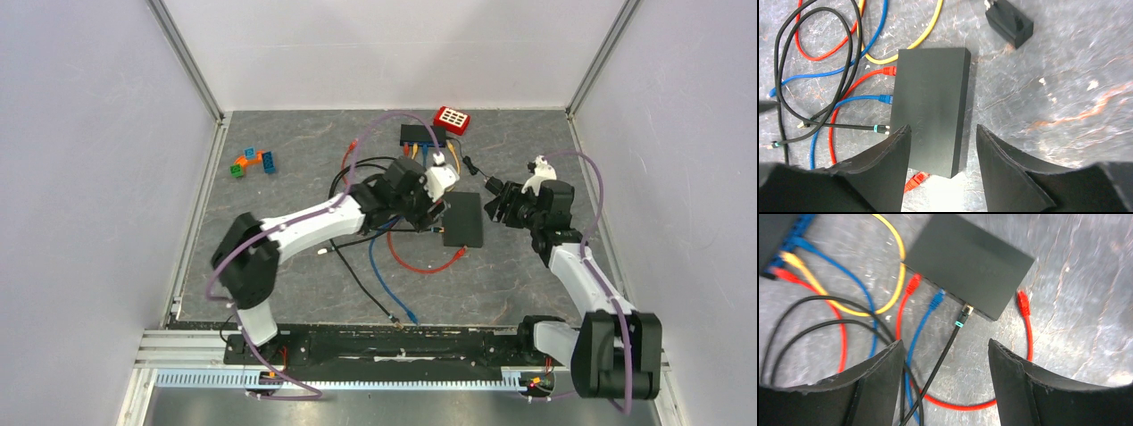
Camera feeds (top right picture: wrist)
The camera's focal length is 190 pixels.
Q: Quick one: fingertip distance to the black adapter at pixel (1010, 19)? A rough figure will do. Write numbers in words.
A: Fourteen centimetres
